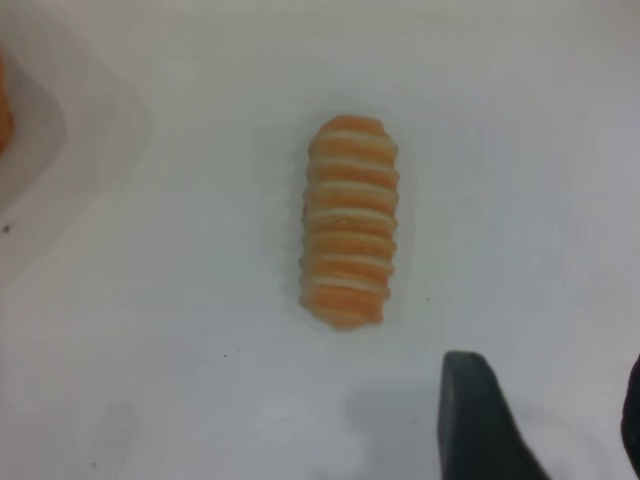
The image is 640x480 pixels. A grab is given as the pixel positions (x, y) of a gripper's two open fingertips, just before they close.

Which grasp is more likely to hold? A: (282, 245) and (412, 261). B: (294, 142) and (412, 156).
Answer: A

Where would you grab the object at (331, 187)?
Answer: [[287, 217], [410, 227]]

